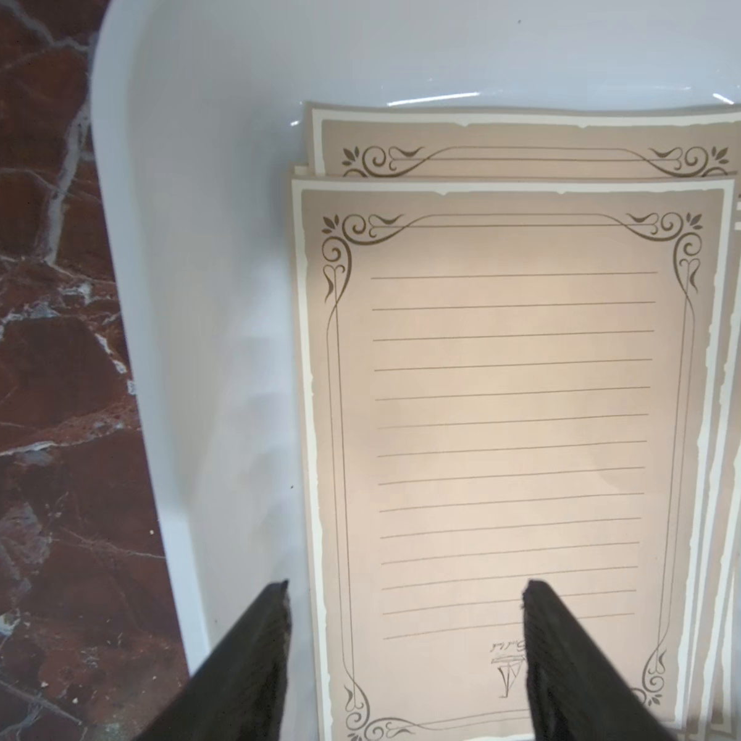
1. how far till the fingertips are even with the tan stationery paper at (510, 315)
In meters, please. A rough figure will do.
0.11
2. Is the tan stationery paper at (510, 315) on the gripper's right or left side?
right
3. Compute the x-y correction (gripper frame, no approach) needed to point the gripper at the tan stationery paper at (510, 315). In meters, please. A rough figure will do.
right by 0.04, up by 0.03
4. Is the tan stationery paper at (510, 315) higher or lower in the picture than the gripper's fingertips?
higher
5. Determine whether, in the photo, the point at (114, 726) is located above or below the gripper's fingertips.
below
